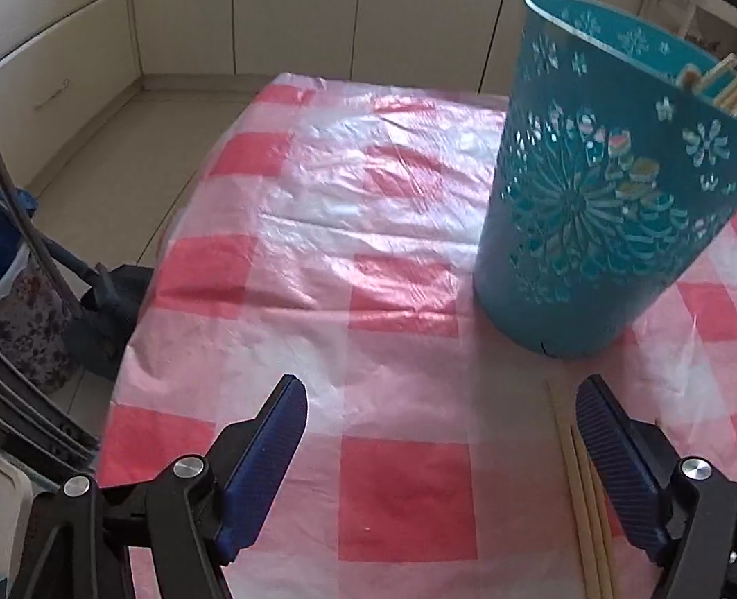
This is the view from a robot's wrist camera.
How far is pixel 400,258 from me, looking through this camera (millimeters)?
Its depth is about 248 millimeters.
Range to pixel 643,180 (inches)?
Maybe 4.5 inches.
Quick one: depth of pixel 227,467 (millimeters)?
Around 83 millimeters.
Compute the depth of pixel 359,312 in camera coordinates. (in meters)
About 0.221 meters.
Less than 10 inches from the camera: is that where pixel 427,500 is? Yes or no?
yes
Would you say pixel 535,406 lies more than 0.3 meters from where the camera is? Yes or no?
no
